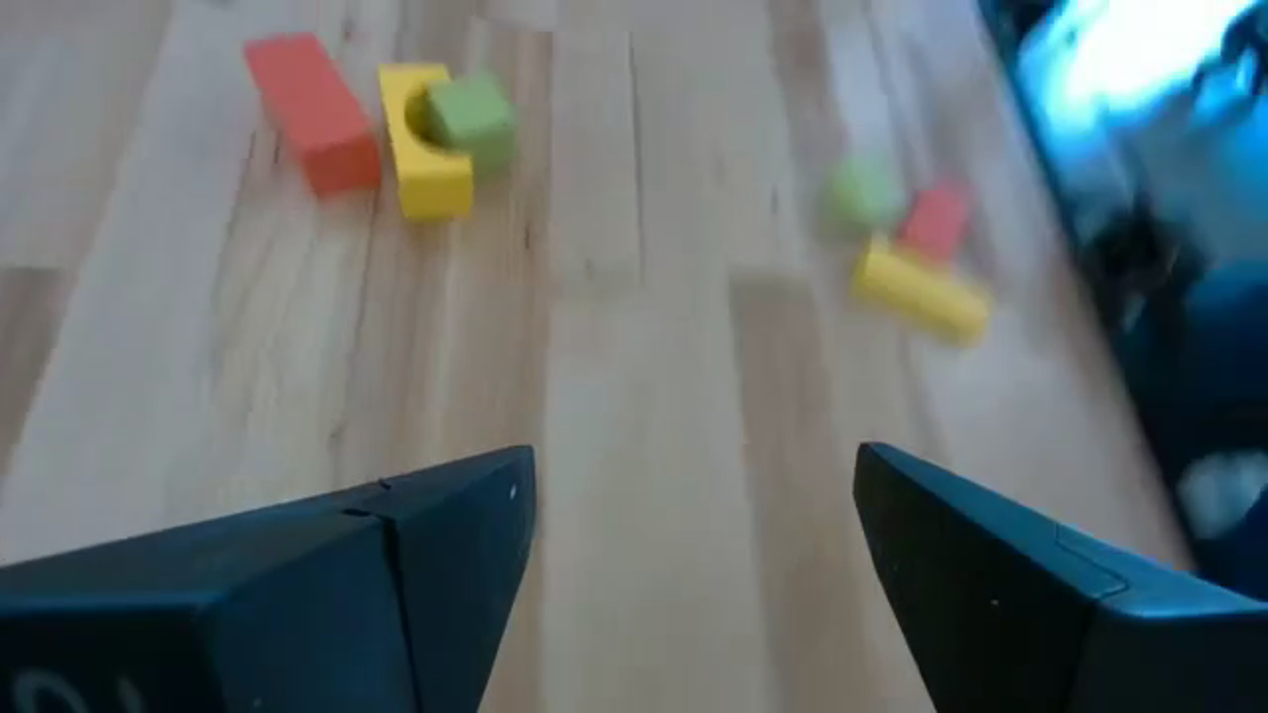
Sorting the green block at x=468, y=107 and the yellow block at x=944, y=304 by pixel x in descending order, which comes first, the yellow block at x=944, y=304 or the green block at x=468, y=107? The yellow block.
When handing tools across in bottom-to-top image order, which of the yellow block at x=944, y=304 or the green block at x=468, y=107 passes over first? The yellow block.
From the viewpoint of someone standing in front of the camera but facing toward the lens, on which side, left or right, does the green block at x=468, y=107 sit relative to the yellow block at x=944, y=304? Right.
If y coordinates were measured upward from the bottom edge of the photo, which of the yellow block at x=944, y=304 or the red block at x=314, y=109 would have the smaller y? The yellow block.
